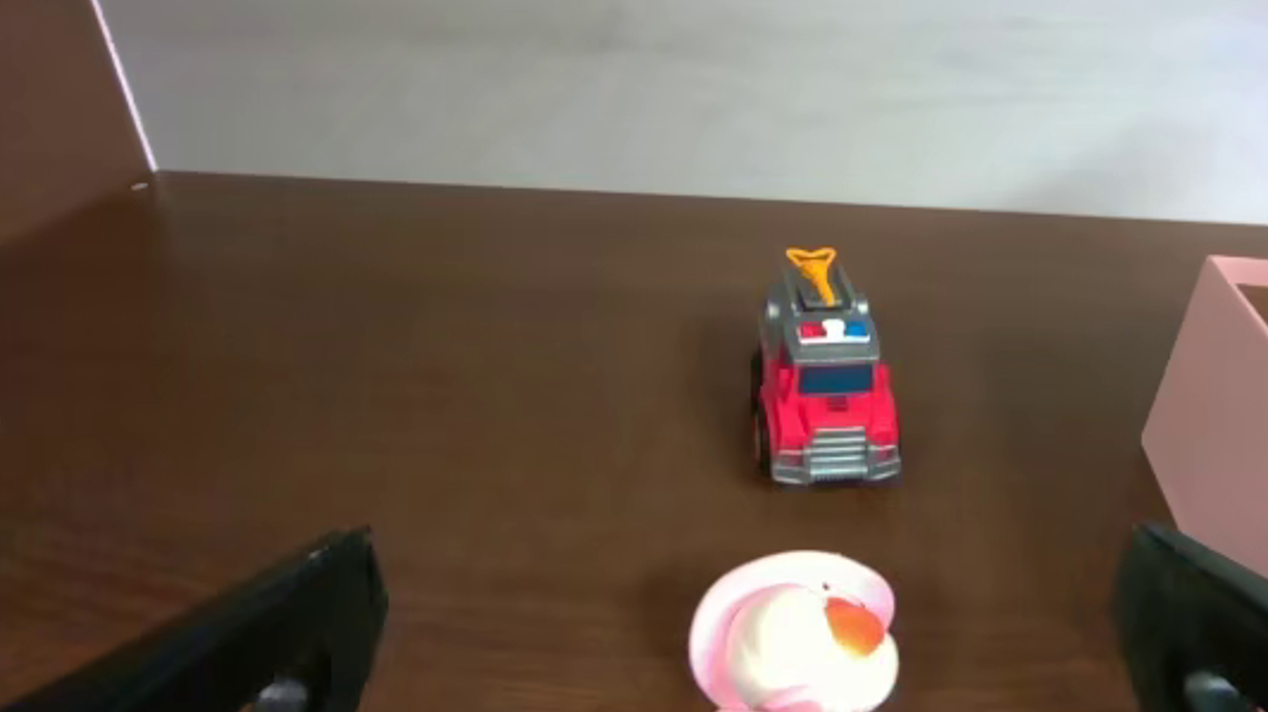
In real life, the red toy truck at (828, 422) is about 4 inches long.
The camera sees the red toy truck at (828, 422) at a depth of 13 inches.
